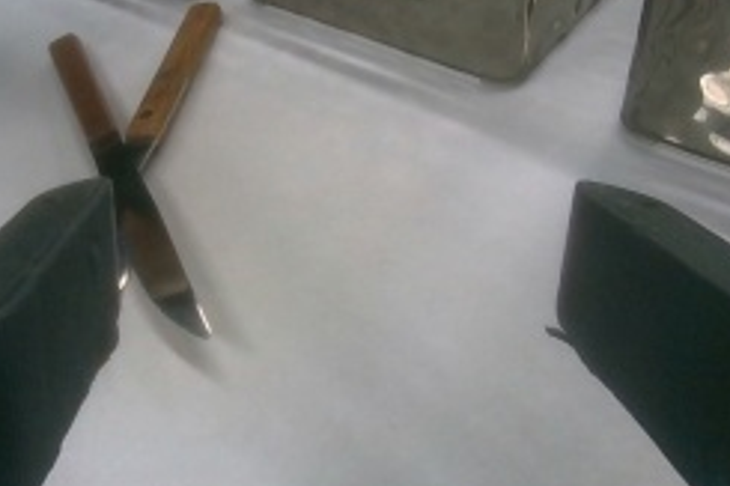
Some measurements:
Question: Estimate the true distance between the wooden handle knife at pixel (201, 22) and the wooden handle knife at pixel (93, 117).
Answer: 7.3 centimetres

